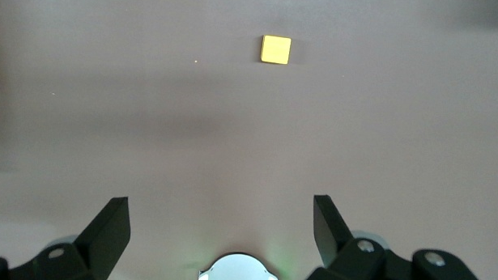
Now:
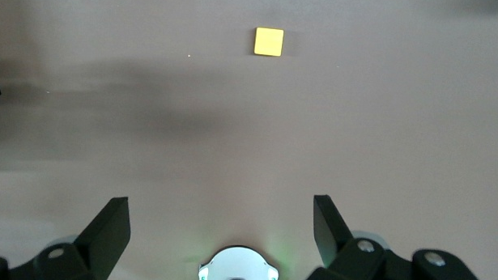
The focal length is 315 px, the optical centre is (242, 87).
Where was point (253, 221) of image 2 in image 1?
[255, 228]
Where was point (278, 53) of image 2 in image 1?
[285, 61]
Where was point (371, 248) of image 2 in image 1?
on the gripper
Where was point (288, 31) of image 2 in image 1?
[295, 40]
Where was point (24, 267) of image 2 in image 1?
on the gripper
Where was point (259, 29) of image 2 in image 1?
[267, 37]
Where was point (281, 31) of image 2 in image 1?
[288, 40]
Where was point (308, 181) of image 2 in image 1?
[310, 189]
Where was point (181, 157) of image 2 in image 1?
[185, 162]
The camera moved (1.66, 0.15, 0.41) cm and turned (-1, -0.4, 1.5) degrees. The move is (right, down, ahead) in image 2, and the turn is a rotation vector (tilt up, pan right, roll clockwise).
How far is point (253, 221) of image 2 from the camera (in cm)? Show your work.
Same point in image 1: (255, 228)
Lens distortion: small
Corrected for the turn = (255, 228) rotated by (1, 0.4, -1.5) degrees = (261, 221)
Shift in x = 261 − 253 = 8 px, too small to triangulate
Depth by eye ≈ 71.5 cm
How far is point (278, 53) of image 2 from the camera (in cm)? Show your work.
Same point in image 1: (285, 61)
Lens distortion: small
Corrected for the turn = (285, 61) rotated by (1, 0.4, -1.5) degrees = (287, 54)
Shift in x = 287 − 278 = 9 px, too small to triangulate
Depth by eye ≈ 58.7 cm
